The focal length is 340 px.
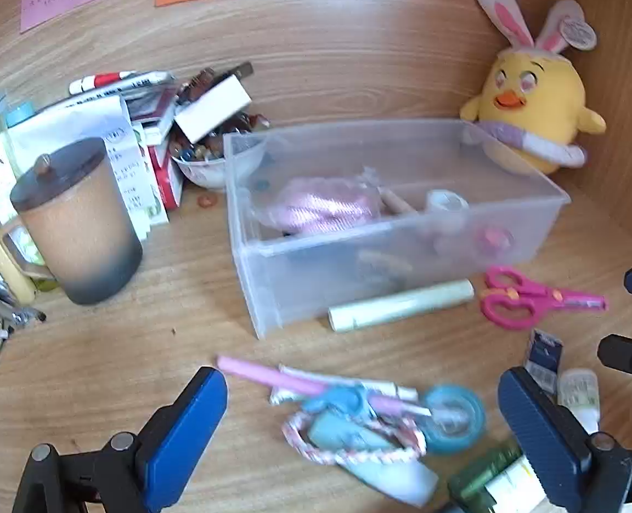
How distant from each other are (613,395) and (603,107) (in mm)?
367

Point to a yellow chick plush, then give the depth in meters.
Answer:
(534, 103), 0.300 meters

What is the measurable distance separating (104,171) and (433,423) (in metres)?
0.267

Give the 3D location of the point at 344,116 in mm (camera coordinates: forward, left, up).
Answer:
(407, -33, 180)

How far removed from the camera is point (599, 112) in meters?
0.297

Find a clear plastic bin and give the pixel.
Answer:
[540,185]

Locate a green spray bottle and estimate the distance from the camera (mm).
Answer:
[478, 503], 103 mm

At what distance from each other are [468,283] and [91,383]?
0.284 metres

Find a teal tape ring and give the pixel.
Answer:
[453, 417]

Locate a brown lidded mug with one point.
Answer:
(73, 218)

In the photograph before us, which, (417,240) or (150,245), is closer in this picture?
(417,240)

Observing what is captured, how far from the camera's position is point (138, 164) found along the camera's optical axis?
271 millimetres

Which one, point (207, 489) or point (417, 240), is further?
point (417, 240)

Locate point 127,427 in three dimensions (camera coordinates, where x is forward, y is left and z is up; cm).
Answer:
(16.8, 12.3, -10.3)

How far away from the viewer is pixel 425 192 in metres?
0.342

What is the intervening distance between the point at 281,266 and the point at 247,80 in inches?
10.82

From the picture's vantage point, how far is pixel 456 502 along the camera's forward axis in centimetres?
11.3

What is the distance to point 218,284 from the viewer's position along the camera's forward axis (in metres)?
0.256

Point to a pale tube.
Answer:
(402,305)

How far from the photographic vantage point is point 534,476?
10.5 cm

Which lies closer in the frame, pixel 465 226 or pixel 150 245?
pixel 465 226

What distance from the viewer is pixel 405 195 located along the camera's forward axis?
1.103 ft

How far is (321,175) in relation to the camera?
33.0cm
